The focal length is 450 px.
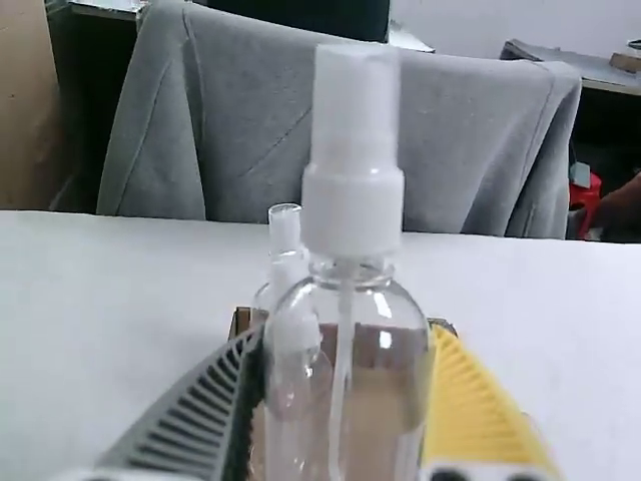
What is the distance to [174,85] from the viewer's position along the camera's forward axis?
47.8 centimetres

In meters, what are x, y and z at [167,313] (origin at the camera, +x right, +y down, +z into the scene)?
(-0.123, 0.056, 0.364)

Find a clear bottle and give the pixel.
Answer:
(346, 402)

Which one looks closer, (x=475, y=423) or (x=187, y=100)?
(x=475, y=423)

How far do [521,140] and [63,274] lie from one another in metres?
0.494

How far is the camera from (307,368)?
0.334ft

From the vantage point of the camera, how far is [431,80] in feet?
1.572

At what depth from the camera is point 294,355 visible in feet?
0.338

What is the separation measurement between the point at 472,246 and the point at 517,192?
4.89 inches

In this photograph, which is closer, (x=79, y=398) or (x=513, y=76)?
(x=79, y=398)

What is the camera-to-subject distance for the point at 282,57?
46.4 centimetres

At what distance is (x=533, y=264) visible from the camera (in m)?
0.462

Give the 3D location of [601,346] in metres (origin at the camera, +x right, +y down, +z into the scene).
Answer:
(0.234, 0.086, 0.379)

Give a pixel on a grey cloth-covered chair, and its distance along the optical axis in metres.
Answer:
(265, 120), 0.508 metres

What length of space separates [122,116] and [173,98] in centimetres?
6.6

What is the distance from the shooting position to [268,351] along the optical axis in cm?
10.9

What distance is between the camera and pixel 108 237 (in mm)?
434

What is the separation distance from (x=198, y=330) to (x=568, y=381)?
0.938 feet

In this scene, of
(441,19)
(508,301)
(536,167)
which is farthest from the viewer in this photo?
(441,19)
